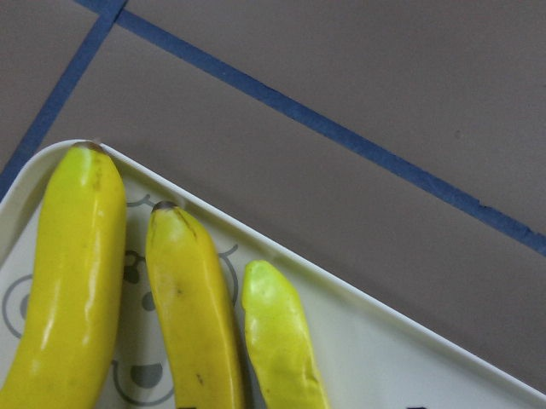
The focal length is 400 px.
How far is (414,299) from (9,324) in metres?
0.214

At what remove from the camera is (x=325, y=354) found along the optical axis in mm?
208

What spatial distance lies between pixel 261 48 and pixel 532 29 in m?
0.157

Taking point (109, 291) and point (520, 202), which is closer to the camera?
point (109, 291)

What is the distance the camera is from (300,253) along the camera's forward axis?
214 millimetres

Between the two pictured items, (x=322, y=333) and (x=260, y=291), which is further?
(x=322, y=333)

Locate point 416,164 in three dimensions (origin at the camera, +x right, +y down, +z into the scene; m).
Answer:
(0.079, -0.023, 0.220)

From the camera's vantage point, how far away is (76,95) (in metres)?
0.221

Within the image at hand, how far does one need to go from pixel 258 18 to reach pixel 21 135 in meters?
0.147

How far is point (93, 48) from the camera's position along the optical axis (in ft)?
0.733

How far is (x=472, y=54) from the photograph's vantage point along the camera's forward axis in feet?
0.740

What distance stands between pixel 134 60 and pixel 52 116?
55mm

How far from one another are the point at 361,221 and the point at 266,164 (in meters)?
0.060

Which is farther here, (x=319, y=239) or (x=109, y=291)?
(x=319, y=239)

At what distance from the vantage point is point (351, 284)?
213mm

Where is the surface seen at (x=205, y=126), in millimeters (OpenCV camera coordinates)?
(-38, -45, 220)

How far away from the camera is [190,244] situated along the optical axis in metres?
0.182

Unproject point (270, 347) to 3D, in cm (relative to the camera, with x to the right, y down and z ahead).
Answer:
(-0.2, 6.4, 18.1)

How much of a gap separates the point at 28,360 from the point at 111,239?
61 mm

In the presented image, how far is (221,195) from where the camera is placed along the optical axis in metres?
0.217

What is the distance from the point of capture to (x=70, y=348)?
17.3cm
